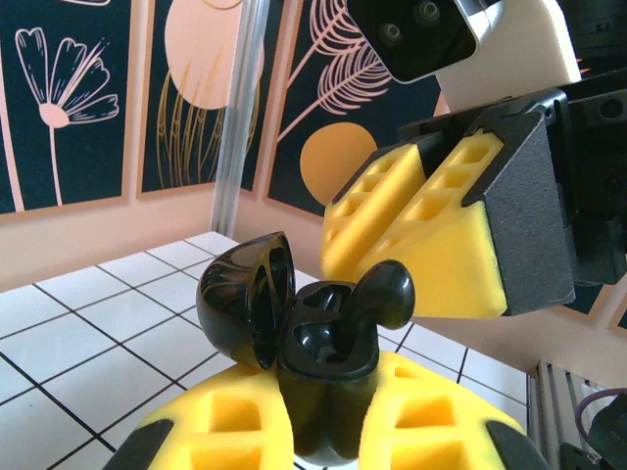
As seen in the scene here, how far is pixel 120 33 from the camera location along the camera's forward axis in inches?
22.79

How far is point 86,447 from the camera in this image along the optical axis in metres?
0.364

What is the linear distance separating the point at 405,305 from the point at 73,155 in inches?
25.17

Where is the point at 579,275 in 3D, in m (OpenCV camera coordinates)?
(0.094, 0.014, 0.135)

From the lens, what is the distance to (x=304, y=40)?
0.770m

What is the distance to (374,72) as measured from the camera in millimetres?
726

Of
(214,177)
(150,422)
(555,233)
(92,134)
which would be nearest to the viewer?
(150,422)

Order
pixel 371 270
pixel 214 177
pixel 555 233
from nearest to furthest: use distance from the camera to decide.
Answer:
1. pixel 371 270
2. pixel 555 233
3. pixel 214 177

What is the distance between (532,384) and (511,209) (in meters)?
0.652

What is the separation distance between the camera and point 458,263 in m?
0.102

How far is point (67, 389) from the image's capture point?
41.9cm

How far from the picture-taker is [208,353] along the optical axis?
520 mm

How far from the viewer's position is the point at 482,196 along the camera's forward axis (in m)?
0.098

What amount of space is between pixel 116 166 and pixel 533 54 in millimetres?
663

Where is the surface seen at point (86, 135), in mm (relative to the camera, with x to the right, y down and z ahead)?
(-344, -156, 588)

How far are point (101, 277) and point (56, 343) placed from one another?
0.560 feet

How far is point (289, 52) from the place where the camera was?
789 mm

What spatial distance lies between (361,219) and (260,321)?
2.32 inches

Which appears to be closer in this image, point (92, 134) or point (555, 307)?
point (92, 134)

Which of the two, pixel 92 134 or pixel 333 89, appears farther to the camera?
pixel 333 89

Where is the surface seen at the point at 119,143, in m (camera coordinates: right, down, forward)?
(-0.321, -0.156, 0.642)

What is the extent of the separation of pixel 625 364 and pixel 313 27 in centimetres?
82.0

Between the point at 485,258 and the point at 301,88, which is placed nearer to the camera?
the point at 485,258
